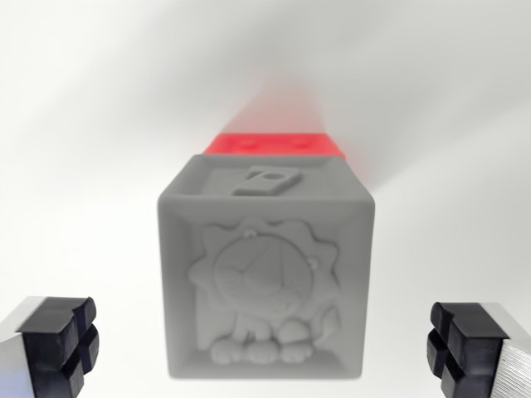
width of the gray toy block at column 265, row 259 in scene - 5.5 cm
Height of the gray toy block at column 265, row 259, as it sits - 10.9 cm
